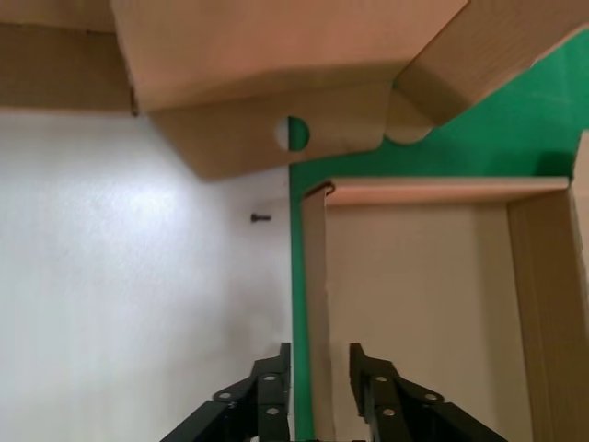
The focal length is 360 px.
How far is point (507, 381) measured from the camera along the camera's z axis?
0.898ft

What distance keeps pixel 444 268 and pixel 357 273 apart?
0.071 meters

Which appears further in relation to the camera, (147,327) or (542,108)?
(542,108)

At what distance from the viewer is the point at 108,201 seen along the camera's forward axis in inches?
8.37

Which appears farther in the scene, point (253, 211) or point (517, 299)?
point (517, 299)

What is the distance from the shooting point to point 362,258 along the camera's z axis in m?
0.250

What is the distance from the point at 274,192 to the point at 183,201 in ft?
0.192

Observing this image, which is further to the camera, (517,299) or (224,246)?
(517,299)

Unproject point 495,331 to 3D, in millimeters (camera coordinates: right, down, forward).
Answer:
(153, 83, 275)

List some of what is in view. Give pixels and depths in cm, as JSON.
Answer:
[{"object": "box floor", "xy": [414, 304], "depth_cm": 25.7}]

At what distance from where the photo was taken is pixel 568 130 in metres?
0.317

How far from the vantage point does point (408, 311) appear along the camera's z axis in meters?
0.255

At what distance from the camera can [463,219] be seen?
0.277m

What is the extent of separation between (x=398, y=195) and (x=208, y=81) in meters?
0.134

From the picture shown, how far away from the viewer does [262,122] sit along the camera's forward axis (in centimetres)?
23.8

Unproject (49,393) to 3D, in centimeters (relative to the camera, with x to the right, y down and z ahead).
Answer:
(-13.6, 9.3, 19.5)

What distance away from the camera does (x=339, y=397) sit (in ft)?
0.768

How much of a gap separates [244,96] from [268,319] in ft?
0.471
